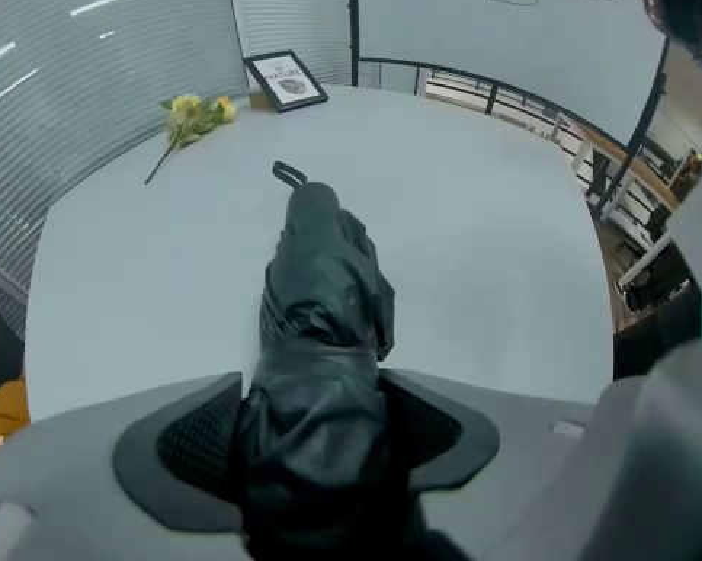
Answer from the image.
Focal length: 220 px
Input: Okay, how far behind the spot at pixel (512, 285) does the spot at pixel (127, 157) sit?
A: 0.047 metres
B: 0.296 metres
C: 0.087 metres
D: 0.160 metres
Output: D
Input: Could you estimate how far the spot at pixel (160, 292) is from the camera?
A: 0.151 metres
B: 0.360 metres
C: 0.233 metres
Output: A
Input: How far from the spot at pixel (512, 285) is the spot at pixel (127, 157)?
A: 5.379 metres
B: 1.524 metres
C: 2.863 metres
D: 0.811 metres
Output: D
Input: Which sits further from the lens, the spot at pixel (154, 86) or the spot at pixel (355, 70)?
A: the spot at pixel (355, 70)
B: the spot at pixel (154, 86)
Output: A
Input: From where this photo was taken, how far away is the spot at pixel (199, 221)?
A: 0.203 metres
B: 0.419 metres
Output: A
